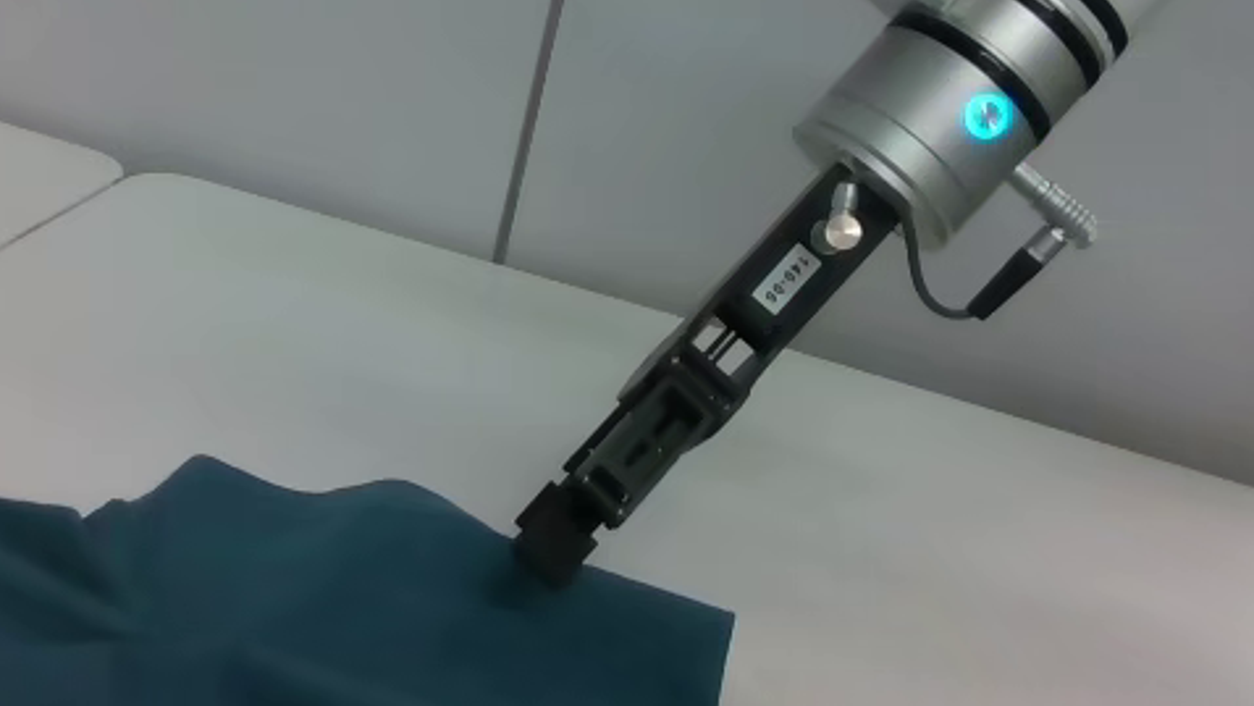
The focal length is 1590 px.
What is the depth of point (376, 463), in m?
0.576
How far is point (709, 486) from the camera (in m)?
0.607
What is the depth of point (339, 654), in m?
0.457
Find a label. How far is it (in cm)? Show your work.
Position in the image: (801, 263)
Endpoints: (764, 304), (810, 254)
Apparent size = √((810 − 764)² + (304 − 254)²) = 68 px
True size ≈ 1.9 cm
Depth = focal length × true size / apparent size = 1590 × 1.9 / 68 = 44.4 cm
